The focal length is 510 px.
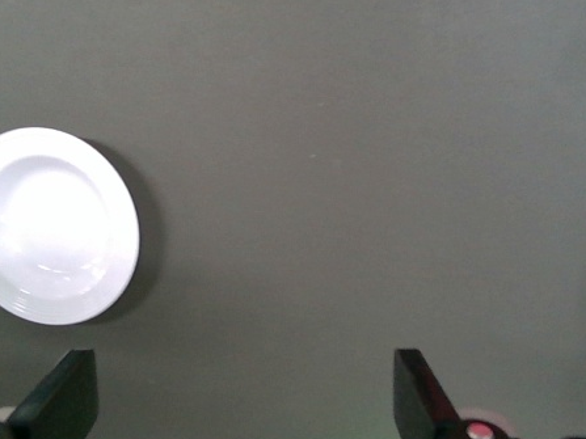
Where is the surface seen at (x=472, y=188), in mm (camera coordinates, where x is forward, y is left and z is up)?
(514, -179, 32)

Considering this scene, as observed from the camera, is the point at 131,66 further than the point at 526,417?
No

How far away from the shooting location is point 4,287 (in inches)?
22.39

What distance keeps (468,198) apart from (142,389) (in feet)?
1.41

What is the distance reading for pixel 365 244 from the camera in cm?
53.8

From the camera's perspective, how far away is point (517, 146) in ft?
1.64

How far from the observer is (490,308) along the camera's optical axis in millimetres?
539

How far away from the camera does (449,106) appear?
49.8 cm

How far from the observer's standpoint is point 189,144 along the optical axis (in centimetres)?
53.6

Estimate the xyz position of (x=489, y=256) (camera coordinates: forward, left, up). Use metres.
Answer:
(0.527, -0.199, -0.036)

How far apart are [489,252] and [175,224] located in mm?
332

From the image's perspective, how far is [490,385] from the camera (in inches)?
21.92

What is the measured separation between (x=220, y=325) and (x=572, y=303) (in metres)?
0.37

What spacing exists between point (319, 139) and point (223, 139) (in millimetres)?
101

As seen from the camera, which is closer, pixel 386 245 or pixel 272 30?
pixel 272 30

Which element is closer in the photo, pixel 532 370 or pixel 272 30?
pixel 272 30

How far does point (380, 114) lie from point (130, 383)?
425mm

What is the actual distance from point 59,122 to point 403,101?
14.67 inches

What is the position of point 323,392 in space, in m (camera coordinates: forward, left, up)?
(0.581, -0.033, -0.192)

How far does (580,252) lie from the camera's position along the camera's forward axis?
51.7 centimetres

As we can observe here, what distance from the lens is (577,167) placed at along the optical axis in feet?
1.64
